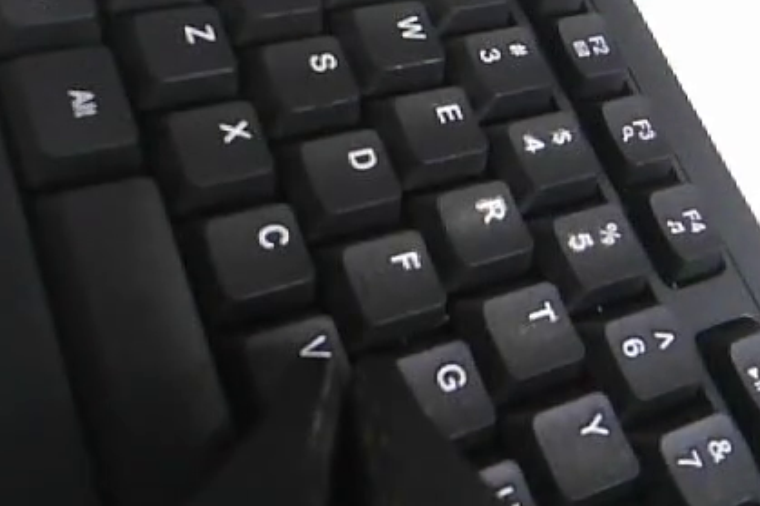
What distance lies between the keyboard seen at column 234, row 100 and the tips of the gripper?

about 0.062 m

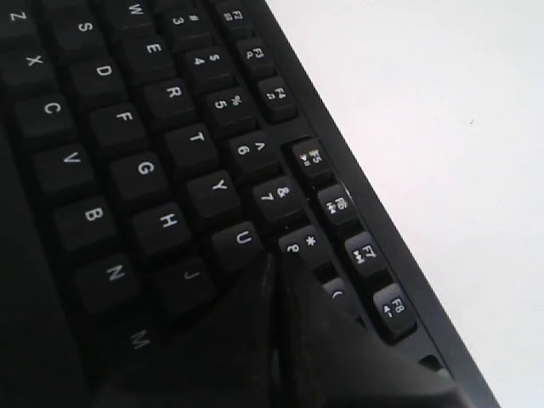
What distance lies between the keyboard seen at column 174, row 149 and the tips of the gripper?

about 0.059 m

